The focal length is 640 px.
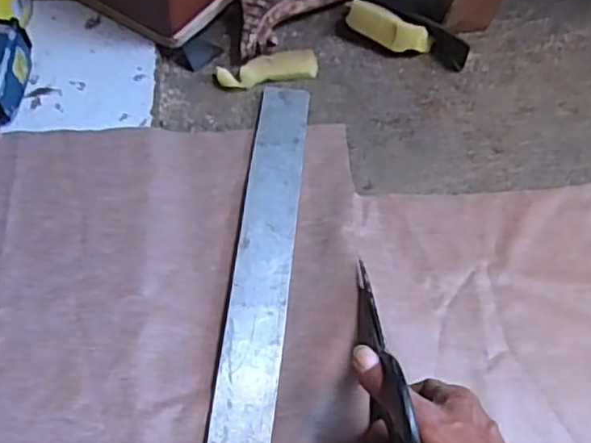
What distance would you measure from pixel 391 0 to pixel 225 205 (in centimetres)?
32.3

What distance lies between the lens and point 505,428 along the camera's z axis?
1.584 feet

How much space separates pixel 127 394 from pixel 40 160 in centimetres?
24.3

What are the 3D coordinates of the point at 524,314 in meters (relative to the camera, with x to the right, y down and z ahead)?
(0.195, 0.081, 0.540)

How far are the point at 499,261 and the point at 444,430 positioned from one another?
230mm

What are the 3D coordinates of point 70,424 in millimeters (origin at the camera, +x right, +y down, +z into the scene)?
(-173, 157, 477)

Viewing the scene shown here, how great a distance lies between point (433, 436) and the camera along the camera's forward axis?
1.233 feet

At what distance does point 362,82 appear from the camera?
693 mm

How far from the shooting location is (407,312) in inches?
21.02

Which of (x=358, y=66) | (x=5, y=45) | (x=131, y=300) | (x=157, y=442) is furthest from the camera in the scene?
(x=358, y=66)

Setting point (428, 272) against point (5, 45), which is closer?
point (428, 272)

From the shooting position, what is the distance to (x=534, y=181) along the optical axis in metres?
0.623

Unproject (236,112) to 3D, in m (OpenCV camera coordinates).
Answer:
(-0.058, -0.103, 0.675)

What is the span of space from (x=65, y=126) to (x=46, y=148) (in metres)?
0.033

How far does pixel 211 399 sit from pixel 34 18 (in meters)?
0.449

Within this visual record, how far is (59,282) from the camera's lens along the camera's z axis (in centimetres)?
54.7

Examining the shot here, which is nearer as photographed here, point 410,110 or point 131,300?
point 131,300

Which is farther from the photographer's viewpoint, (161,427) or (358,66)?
(358,66)

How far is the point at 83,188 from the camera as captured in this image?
59.5 cm

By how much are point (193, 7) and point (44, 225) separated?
0.271m

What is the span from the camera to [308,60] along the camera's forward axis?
0.701m

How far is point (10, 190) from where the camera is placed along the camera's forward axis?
59.3 cm

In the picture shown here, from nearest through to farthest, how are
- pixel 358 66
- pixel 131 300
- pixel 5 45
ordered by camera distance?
pixel 131 300 → pixel 5 45 → pixel 358 66
